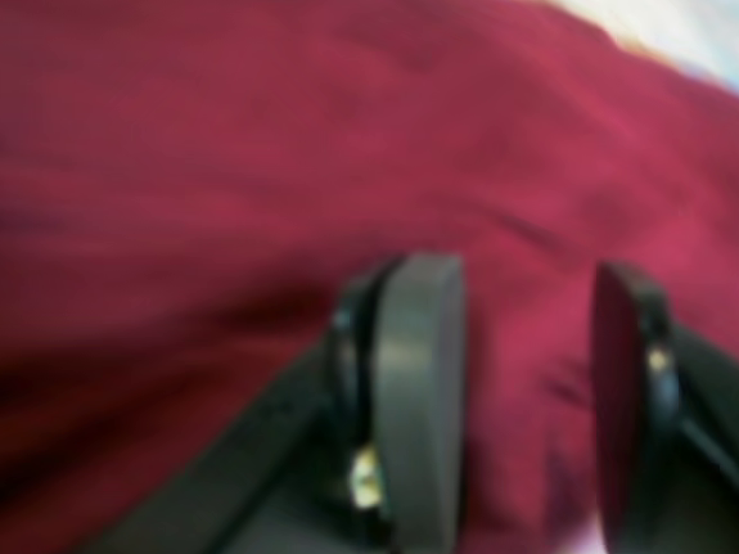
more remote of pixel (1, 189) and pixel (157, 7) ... pixel (157, 7)
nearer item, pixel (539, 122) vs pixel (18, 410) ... pixel (18, 410)
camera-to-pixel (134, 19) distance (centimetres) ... 22.9
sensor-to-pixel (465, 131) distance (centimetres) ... 23.4
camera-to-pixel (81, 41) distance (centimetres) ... 22.3
